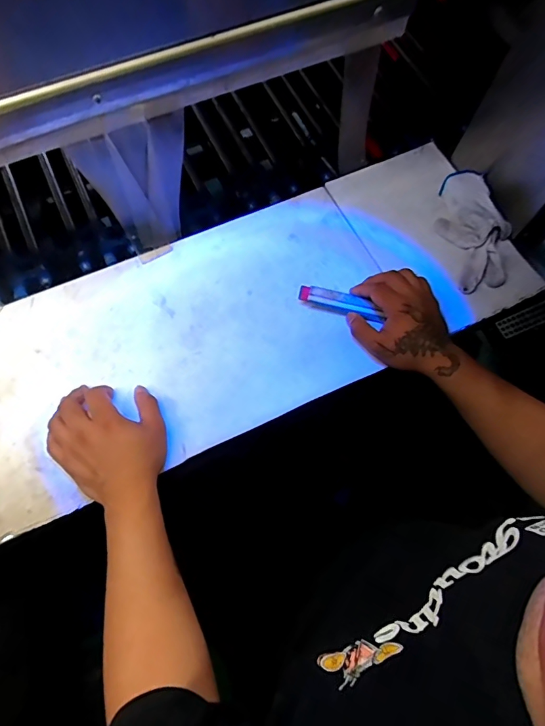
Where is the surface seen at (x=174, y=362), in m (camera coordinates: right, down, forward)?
(-0.127, -0.001, 0.546)

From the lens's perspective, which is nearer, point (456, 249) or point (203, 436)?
point (203, 436)

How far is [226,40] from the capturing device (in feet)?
1.322

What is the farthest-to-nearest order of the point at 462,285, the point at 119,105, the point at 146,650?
the point at 462,285
the point at 119,105
the point at 146,650

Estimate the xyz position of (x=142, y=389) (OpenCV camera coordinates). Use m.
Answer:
(-0.161, 0.033, 0.521)

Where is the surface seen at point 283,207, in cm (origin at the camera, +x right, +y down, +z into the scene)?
(1.7, -23.1, 62.4)

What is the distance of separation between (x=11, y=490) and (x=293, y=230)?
49.6 cm

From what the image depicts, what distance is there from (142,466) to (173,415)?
8.3 centimetres

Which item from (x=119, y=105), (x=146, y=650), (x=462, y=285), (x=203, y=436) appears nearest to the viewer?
(x=146, y=650)

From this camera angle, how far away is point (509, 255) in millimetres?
600

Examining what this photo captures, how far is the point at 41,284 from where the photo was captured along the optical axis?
2.076 feet

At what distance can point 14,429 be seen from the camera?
515mm

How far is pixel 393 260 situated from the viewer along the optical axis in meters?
0.601

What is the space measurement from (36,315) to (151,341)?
6.34 inches

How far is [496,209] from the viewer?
57.8 centimetres

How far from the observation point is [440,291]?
580mm

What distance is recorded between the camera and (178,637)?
1.275 ft

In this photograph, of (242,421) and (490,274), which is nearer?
(242,421)

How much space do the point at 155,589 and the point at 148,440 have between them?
0.151m

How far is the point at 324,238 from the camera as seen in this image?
611 millimetres

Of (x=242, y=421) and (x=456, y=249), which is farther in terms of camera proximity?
(x=456, y=249)

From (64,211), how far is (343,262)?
0.454 metres

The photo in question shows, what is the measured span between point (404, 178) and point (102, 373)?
1.691ft
